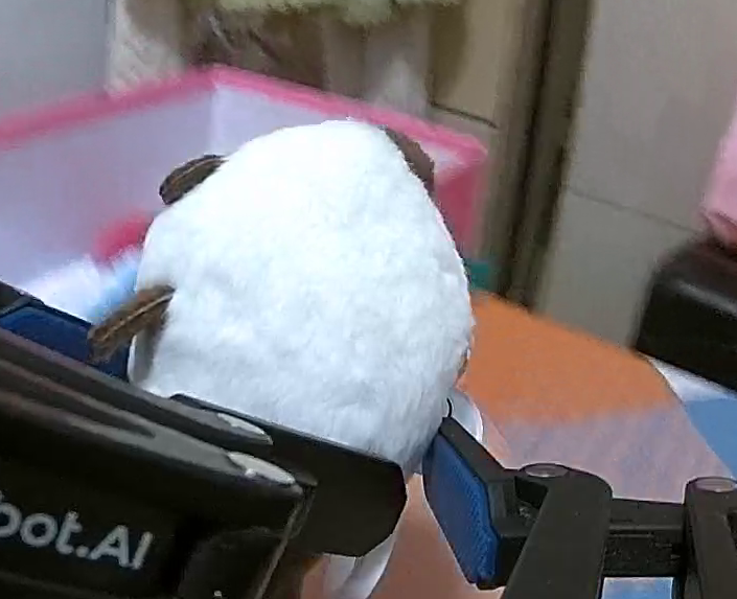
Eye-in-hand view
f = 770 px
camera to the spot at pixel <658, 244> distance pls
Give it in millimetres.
About 1080 millimetres
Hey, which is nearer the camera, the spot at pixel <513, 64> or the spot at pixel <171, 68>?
The spot at pixel <171, 68>
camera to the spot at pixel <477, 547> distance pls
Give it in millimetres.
About 111 millimetres
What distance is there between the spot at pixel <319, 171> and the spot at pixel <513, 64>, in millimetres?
About 1202 millimetres
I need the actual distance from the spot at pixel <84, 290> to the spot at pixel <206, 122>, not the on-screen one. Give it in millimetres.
About 153 millimetres
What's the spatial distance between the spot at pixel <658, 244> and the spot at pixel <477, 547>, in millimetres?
About 1057 millimetres
